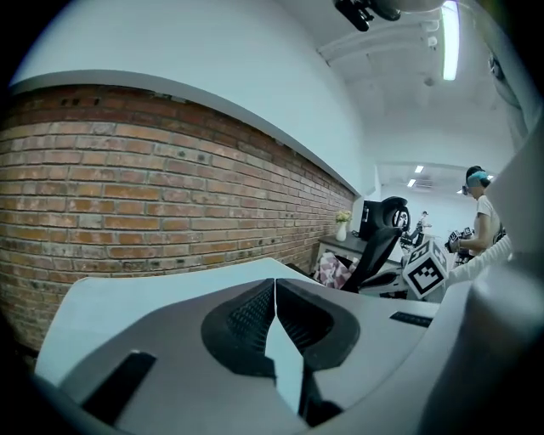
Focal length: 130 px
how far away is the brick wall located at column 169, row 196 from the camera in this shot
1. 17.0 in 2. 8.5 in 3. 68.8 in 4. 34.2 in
1.
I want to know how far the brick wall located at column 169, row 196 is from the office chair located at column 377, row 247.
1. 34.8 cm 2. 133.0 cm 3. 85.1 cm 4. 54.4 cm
3.
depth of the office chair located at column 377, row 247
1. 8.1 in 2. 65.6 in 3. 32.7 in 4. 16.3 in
4.
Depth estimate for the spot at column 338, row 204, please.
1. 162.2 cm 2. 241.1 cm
1.
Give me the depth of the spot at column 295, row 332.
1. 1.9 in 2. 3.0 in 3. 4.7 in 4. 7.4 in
2.
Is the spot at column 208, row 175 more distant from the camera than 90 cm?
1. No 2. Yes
1.
